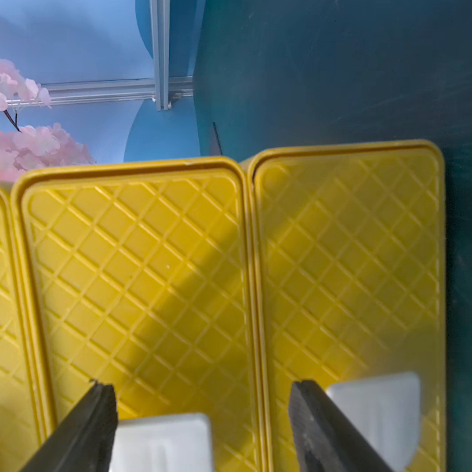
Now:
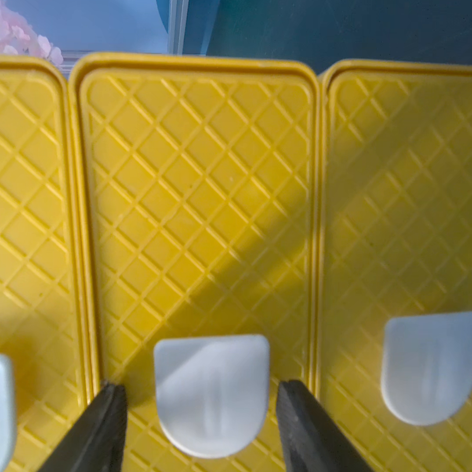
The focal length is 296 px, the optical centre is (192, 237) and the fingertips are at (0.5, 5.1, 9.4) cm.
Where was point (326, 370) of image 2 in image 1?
[277, 433]
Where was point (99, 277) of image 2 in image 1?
[51, 366]
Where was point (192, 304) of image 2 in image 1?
[141, 383]
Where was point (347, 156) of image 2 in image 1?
[277, 235]
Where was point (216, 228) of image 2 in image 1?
[157, 312]
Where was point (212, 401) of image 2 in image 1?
out of view
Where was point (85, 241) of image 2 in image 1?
[35, 336]
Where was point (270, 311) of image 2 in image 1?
[216, 384]
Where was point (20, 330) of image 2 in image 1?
out of view
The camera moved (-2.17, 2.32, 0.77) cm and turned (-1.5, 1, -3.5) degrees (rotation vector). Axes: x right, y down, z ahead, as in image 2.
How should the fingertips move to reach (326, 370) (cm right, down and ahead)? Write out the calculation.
In image 1: (277, 433)
Lens distortion: small
Without the rotation = (277, 433) rotated by (1.5, -1, 3.5) degrees = (258, 426)
Disparity in x = 258 - 326 = -68 px
Pixels from centre = 258 - 192 = 66 px
Depth = (focal length * move right - pixels from centre * move ahead) / disparity = (296 * (-2.17) - 66 * 0.77) / (-68) = (-642.32 - 50.82) / (-68) = -693.14 / (-68) = 10.2 cm
Right of the camera ~ 4.6 cm
Down from the camera ~ 4.3 cm
From the fingertips = (right, down, depth) - fingertips = (4.6, 4.3, 10.2) - (0.5, 5.1, 9.4) = (4.1, -0.8, 0.8) cm
Between the fingers? maybe
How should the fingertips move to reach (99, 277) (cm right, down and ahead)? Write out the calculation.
In image 1: (51, 366)
Lens distortion: small
Without the rotation = (51, 366) rotated by (1.5, -1, 3.5) degrees = (39, 349)
Disparity in y = 349 - 277 = 72 px
Pixels from centre = 349 - 237 = 112 px
Depth = (focal length * move down - pixels from centre * move ahead) / disparity = (296 * 2.32 - 112 * 0.77) / 72 = (686.72 - 86.24) / 72 = 600.48 / 72 = 8.3 cm
Right of the camera = (x - centre x) * depth / focal length = (99 - 192) * 8.3 / 296 = -2.6 cm
Down from the camera = (y - centre y) * depth / focal length = (277 - 237) * 8.3 / 296 = 1.1 cm
From the fingertips = (right, down, depth) - fingertips = (-2.6, 1.1, 8.3) - (0.5, 5.1, 9.4) = (-3.1, -4.0, -1.1) cm
Between the fingers? no
